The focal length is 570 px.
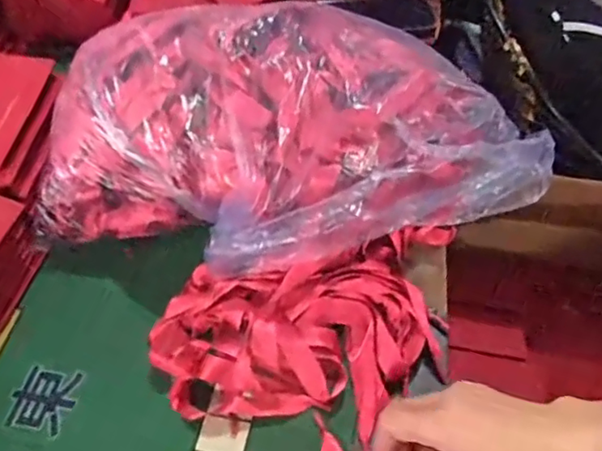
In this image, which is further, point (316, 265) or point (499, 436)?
point (316, 265)

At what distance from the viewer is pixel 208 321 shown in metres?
0.515

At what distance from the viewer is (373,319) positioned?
48.6cm

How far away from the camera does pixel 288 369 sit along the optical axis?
0.476 meters

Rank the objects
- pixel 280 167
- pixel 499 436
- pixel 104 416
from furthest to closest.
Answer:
pixel 104 416, pixel 280 167, pixel 499 436

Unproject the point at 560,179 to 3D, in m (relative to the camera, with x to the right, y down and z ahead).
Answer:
(0.324, -0.058, 0.703)

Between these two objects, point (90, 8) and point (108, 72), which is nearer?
point (108, 72)

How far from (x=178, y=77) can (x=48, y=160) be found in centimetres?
16.1

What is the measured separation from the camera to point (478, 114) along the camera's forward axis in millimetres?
502

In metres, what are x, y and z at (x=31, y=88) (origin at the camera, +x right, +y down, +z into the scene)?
(-0.261, -0.133, 0.563)

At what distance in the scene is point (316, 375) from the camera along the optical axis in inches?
18.72

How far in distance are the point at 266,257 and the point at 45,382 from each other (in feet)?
0.751

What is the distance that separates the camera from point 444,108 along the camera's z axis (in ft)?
1.600

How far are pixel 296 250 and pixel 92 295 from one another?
25.5cm

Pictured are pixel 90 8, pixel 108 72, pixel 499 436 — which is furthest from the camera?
pixel 90 8

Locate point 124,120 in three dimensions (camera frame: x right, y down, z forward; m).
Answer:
(-0.148, -0.089, 0.485)

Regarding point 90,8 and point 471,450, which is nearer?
point 471,450

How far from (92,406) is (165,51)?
1.130ft

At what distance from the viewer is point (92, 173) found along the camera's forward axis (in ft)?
1.696

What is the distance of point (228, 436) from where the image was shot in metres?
0.469

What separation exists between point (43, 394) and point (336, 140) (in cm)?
33.2

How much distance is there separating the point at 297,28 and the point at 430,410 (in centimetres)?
31.7

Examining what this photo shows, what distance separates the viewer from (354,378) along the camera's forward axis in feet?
1.558
